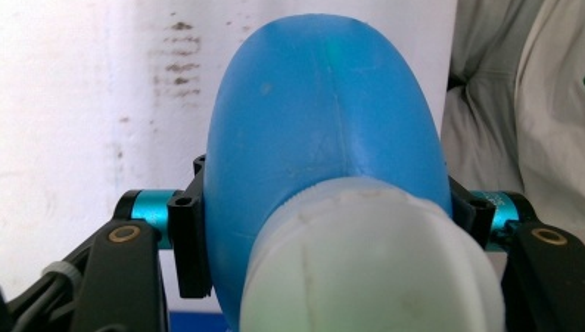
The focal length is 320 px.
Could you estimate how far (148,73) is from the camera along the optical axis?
27.5 centimetres

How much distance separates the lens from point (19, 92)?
0.887 ft

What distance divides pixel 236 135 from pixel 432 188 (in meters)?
0.06

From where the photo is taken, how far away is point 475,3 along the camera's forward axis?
0.40 metres

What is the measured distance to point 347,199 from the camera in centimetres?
6.6

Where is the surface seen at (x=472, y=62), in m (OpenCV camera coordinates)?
(0.255, -0.147, 0.456)

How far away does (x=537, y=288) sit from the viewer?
0.223 feet

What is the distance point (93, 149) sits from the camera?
283 mm

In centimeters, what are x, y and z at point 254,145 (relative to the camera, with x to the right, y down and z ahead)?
(-1.0, -0.6, 8.6)

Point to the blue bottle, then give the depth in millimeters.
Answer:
(329, 115), 85 millimeters

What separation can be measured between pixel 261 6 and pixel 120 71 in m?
0.13

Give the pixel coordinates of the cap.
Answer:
[364, 270]

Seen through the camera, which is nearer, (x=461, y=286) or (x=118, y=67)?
(x=461, y=286)

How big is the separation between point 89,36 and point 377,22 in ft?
0.82

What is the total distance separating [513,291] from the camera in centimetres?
7.8

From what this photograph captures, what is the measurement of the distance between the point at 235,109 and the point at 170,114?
21.4cm

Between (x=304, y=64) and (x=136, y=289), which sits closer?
(x=136, y=289)

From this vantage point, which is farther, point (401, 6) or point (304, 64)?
point (401, 6)

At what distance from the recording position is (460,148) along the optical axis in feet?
1.41
